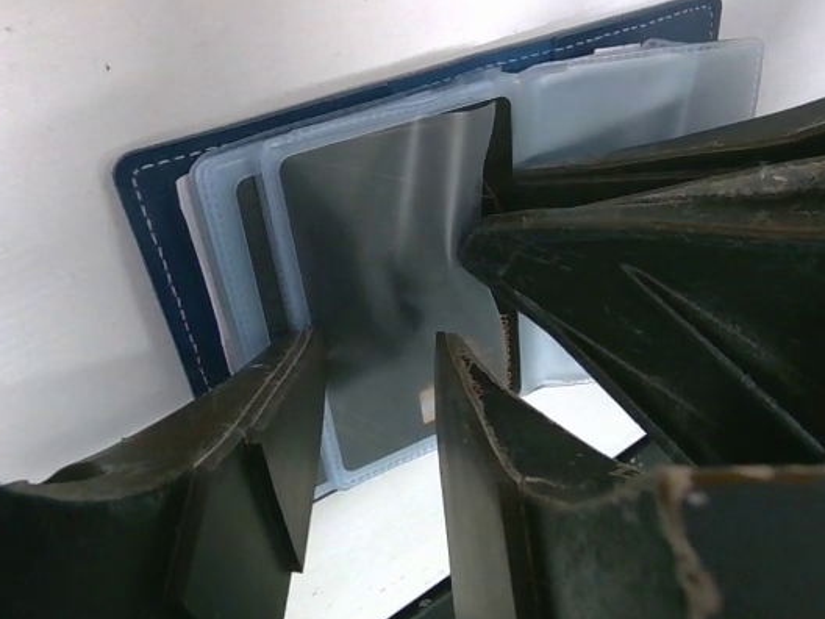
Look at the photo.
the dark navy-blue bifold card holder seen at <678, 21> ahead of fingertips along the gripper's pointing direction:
0.081 m.
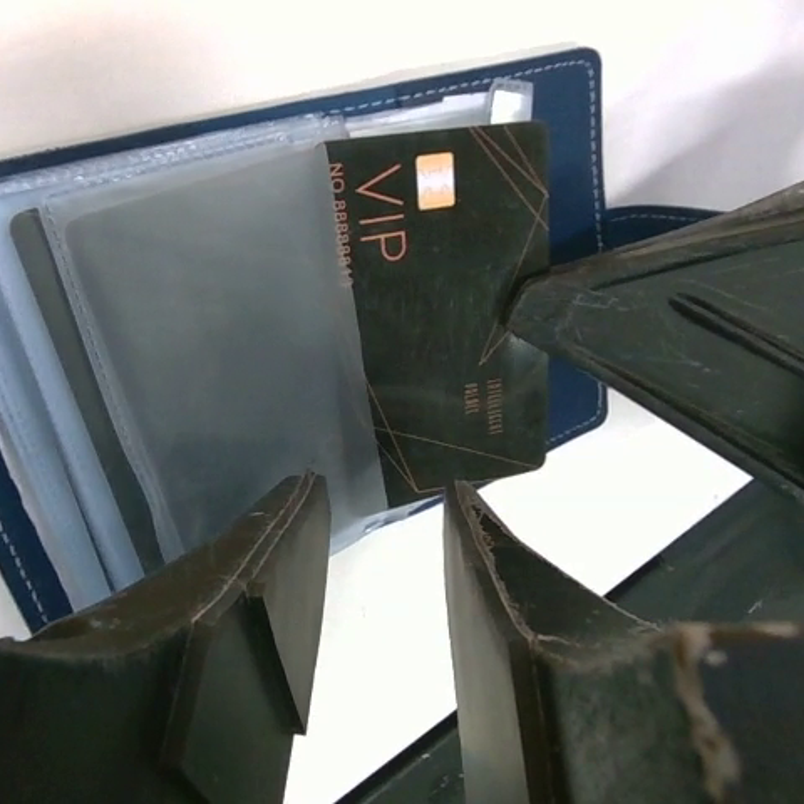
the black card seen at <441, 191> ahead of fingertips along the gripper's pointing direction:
0.049 m.
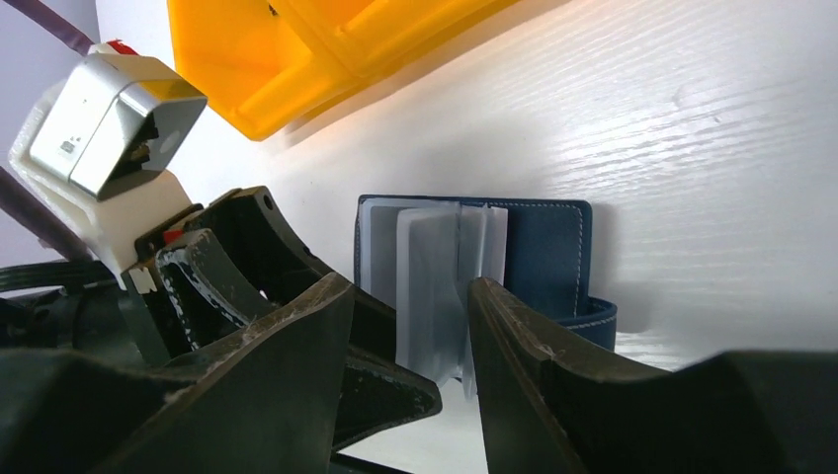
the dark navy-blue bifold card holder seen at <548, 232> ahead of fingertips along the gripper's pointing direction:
0.048 m.
